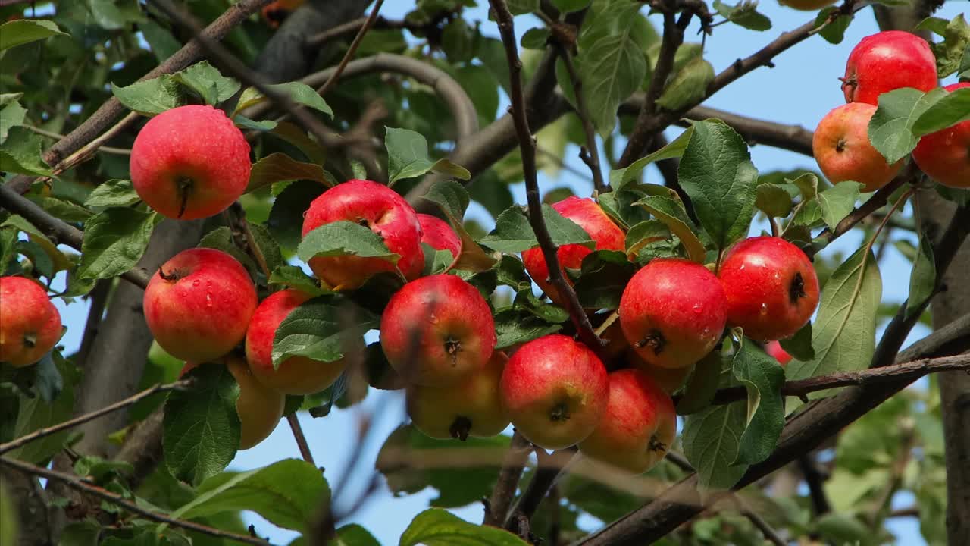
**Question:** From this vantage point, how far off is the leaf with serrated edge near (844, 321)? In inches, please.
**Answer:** Roughly 31.6 inches from the viewpoint.

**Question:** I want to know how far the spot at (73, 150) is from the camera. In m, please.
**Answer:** Around 0.804 metres.

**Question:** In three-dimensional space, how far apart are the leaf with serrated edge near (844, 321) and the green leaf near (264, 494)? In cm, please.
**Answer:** Close to 28.8 centimetres.

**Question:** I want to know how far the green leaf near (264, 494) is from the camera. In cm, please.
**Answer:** Approximately 73.2 centimetres.

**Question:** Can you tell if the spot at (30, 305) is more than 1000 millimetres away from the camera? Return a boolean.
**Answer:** false

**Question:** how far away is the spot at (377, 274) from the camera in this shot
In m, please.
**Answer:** About 0.710 metres from the camera.

